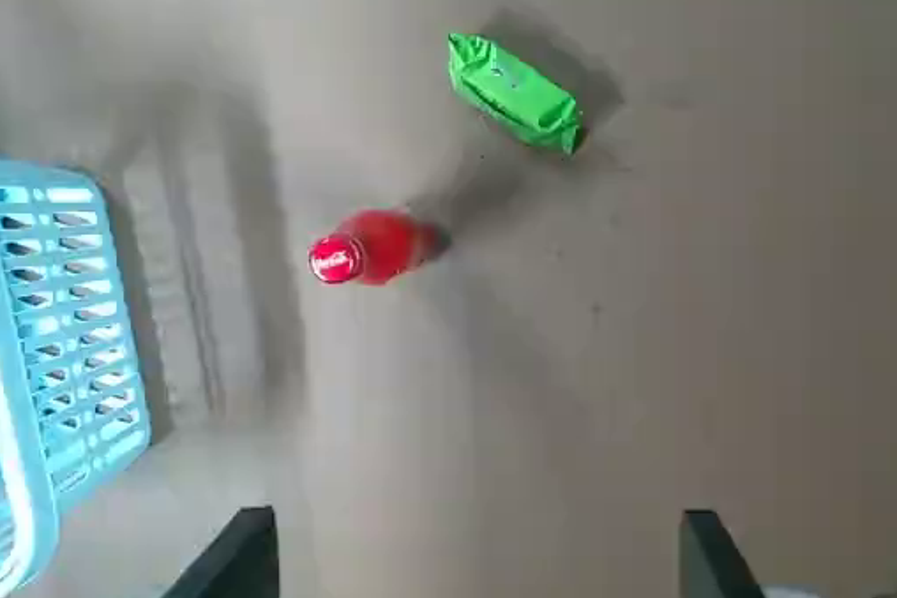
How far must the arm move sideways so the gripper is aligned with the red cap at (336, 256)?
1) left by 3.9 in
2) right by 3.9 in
1
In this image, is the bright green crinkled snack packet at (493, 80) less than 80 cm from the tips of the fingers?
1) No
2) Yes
2
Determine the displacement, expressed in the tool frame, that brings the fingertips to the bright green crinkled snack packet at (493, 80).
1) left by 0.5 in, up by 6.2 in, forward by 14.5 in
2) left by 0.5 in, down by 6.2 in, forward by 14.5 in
1
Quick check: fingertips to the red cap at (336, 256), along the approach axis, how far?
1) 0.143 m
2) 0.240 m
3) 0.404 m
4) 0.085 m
2
